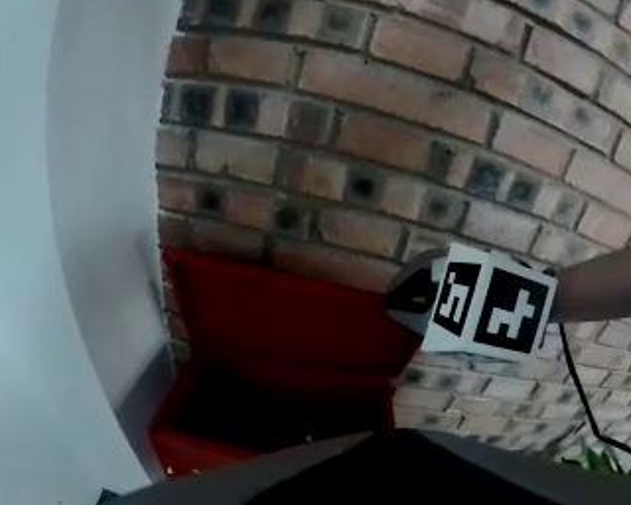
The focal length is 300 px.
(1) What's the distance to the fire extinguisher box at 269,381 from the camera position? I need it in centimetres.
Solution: 50.9
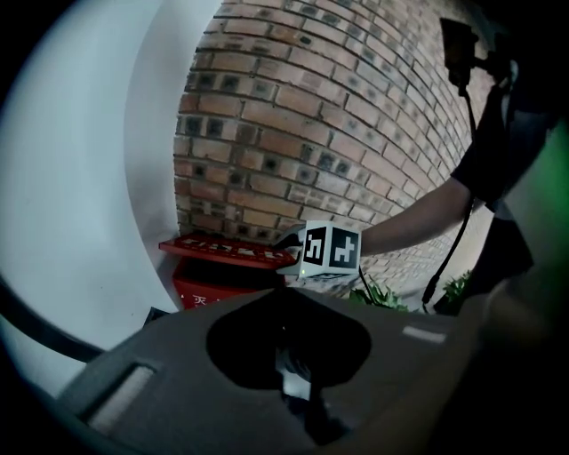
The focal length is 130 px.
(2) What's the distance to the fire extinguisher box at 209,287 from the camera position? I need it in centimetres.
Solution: 31.4
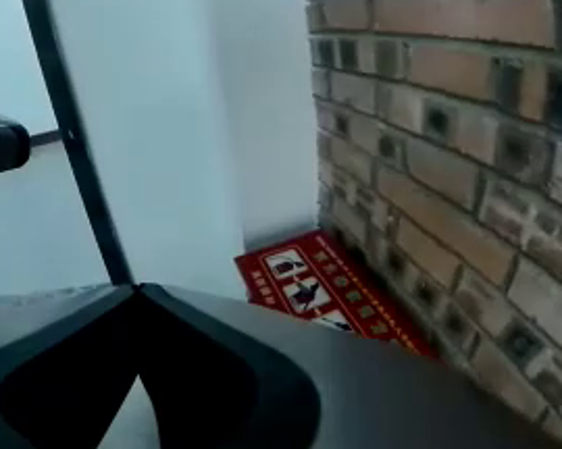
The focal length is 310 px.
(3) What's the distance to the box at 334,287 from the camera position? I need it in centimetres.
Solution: 58.5
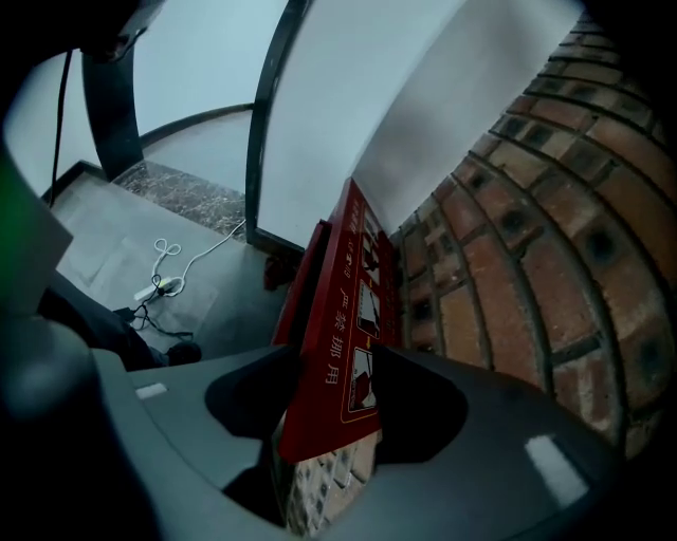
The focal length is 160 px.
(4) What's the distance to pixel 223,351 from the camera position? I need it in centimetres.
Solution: 56.4
